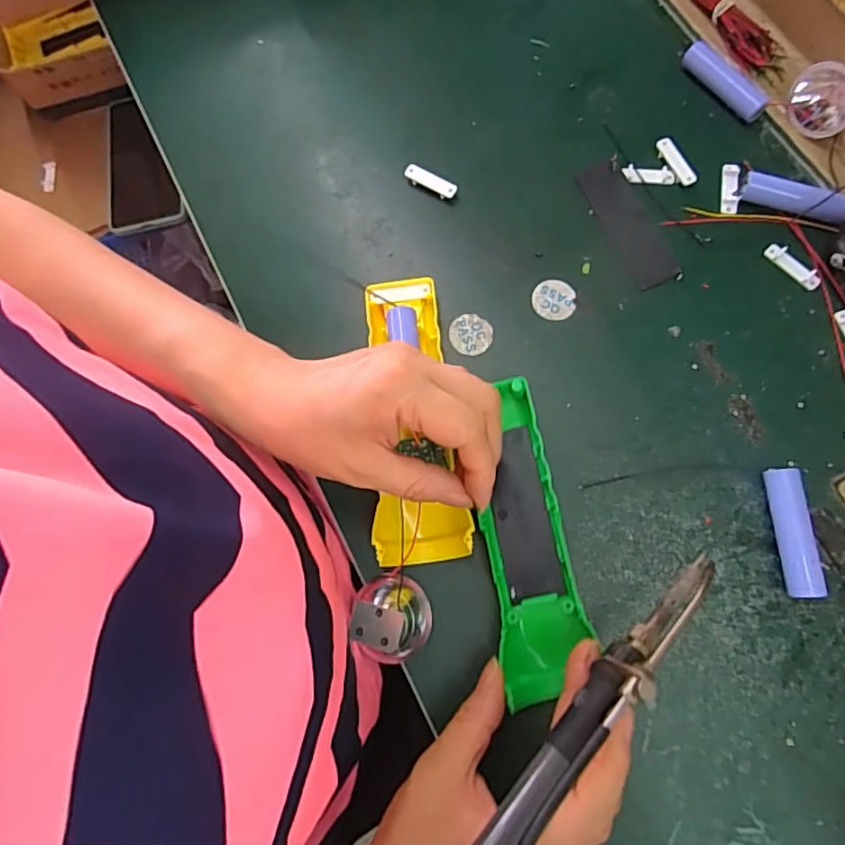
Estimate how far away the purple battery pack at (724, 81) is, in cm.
39.9
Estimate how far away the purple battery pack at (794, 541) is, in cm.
31.3
